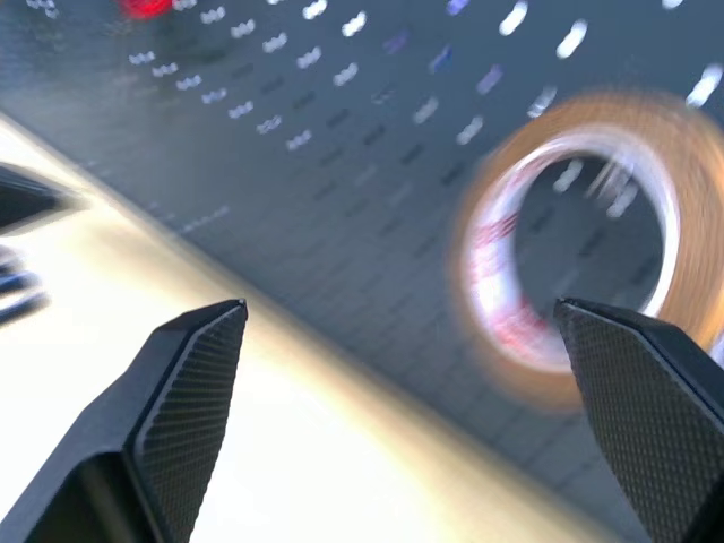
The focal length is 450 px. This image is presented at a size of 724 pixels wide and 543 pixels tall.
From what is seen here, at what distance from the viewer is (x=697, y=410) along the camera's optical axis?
62mm

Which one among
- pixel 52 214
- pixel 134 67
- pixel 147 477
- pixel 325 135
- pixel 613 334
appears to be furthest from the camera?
pixel 134 67

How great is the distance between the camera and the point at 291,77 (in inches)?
9.60

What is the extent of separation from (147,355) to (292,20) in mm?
209

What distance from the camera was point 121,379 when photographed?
0.069m

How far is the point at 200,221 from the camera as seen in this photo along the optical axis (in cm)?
37.9

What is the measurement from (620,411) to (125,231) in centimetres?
44.0

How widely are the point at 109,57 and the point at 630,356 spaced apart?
0.385m

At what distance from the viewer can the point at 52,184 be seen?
0.527 feet

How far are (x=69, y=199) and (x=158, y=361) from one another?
0.123 metres

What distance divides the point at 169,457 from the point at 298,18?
22.2cm

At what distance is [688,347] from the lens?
0.073m

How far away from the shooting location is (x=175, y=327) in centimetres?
8.0

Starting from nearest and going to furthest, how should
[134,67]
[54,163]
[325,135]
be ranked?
[325,135] → [134,67] → [54,163]

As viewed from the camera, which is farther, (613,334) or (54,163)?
(54,163)

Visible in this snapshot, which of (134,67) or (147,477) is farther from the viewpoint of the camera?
(134,67)

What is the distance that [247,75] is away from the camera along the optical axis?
26.0cm

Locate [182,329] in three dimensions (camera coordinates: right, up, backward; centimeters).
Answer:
(-3.1, -1.1, -7.9)

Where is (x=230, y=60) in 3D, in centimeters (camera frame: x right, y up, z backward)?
(-7.3, 12.3, -26.1)

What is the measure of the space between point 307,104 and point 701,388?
0.226 m

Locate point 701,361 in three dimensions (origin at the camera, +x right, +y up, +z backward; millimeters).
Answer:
(55, -15, -70)

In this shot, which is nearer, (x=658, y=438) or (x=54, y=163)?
(x=658, y=438)

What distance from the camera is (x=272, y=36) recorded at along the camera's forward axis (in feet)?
0.779
